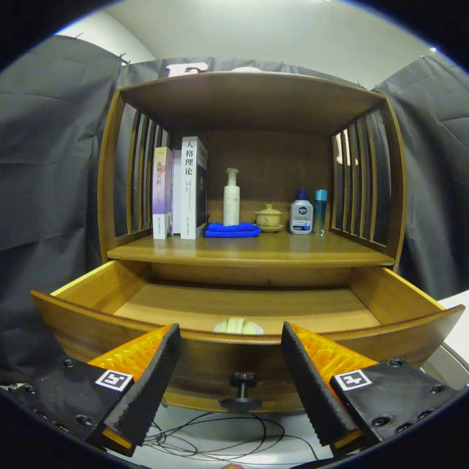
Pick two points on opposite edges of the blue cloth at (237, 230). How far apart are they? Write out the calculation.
True size ≈ 13.2 cm
Opposite edges: (206, 230), (260, 230)
Size in pixels = 260 - 206 = 54 px
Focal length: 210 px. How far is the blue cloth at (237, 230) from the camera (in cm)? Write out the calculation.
Depth = focal length * true size / size in pixels = 210 * 13.2 / 54 = 51.3 cm
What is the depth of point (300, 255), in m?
0.35
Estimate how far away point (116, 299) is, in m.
0.34
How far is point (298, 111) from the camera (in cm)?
42.2
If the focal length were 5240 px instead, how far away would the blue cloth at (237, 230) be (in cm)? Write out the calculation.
Depth = focal length * true size / size in pixels = 5240 * 13.2 / 54 = 1280.9 cm
